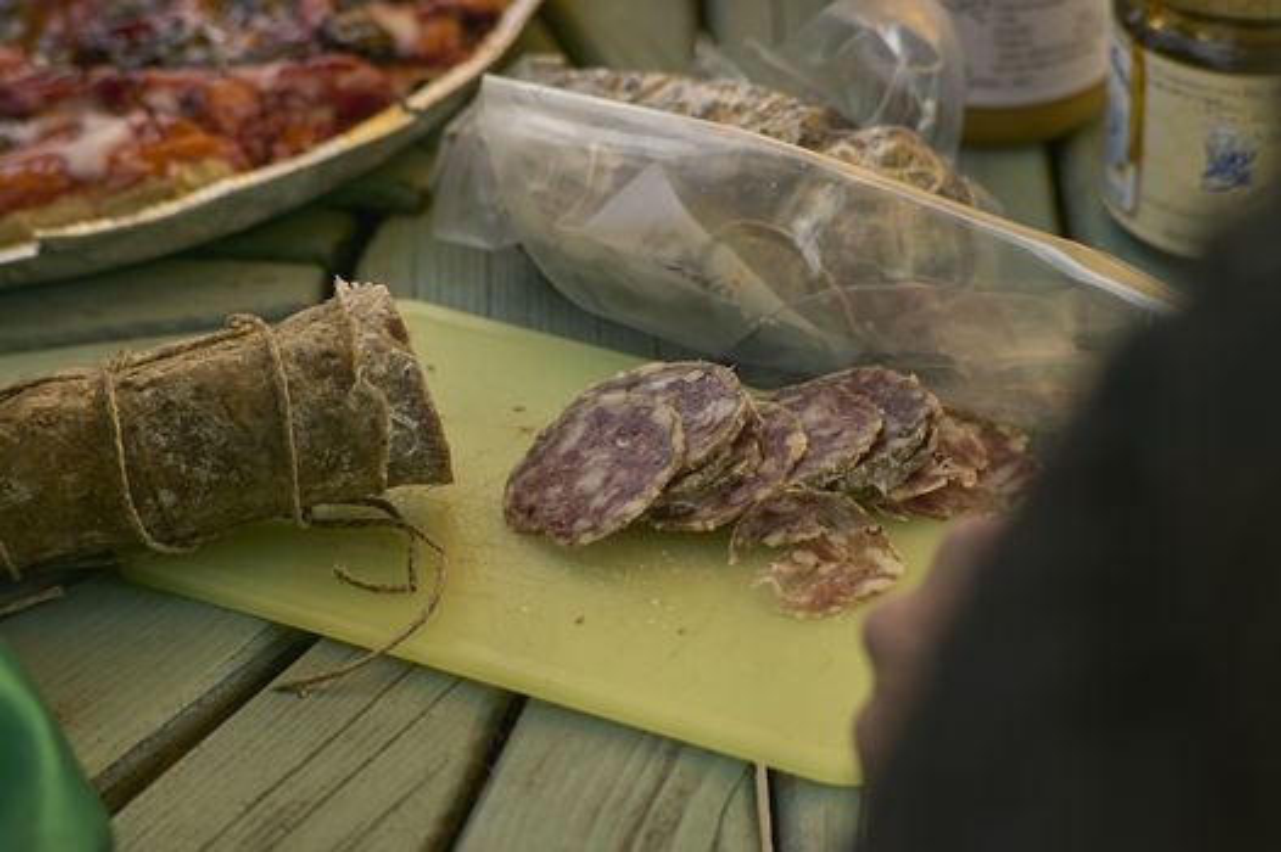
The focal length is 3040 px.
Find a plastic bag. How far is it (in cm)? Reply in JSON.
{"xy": [787, 254], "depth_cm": 98.2}
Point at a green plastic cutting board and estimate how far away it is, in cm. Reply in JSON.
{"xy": [551, 595], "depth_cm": 88.4}
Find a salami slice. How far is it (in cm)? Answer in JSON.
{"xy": [595, 468], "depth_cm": 90.7}
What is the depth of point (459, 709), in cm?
85.4
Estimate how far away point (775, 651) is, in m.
0.85
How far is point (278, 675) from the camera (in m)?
0.87
